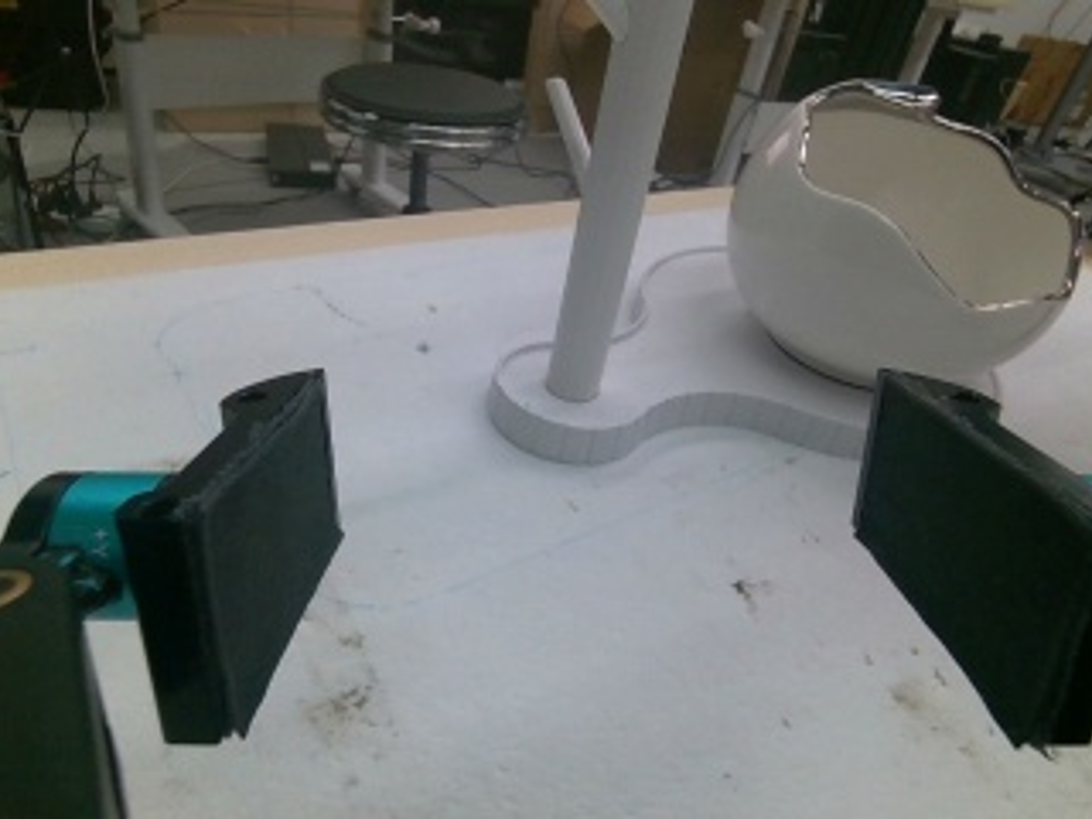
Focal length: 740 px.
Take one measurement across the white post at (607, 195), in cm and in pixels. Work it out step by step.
Actual size ≈ 1.8 cm
Opposite edges: (585, 190), (641, 203)
Size in pixels = √((641 - 585)² + (203 - 190)²) = 57 px
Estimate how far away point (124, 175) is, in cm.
170.9
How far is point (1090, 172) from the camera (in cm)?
319.5
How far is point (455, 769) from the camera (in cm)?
16.3
